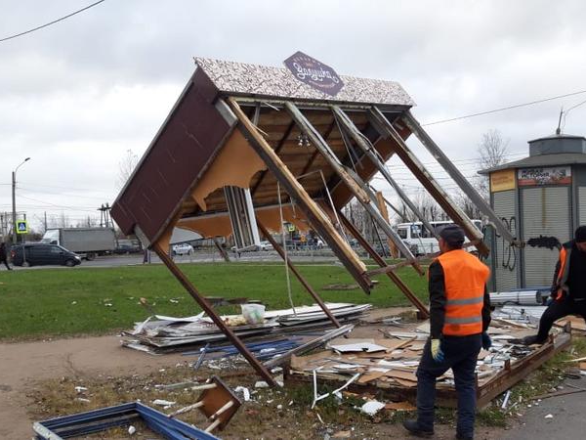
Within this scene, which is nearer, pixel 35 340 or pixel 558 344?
pixel 558 344

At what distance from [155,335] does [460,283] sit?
5747 millimetres

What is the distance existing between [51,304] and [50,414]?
9.69 metres

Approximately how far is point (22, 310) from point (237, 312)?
17.5ft

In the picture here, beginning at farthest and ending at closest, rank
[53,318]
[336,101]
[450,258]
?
[53,318]
[336,101]
[450,258]

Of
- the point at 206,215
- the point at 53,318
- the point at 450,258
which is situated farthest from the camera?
the point at 53,318

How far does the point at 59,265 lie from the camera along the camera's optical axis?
1630 inches

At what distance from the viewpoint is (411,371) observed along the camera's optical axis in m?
6.03

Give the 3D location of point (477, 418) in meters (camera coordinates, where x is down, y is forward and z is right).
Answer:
(1.80, 5.34, 1.67)

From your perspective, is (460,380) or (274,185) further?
(274,185)

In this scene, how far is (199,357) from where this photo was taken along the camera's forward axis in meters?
8.07

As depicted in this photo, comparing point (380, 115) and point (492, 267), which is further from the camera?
point (492, 267)

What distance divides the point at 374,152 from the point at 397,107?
0.99 metres

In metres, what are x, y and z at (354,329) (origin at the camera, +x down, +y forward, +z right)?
(1.83, 9.97, 1.03)

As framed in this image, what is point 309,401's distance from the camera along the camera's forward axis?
580 centimetres

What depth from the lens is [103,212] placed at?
228 ft

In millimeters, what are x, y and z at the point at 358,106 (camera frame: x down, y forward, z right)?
(-1418, 7396, 822)

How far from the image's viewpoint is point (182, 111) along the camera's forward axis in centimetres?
659

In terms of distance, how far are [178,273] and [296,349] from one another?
1666 millimetres

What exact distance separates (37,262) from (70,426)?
39.0 m

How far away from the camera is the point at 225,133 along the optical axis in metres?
6.13

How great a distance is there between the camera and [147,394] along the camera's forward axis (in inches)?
260

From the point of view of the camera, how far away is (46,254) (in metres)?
40.8
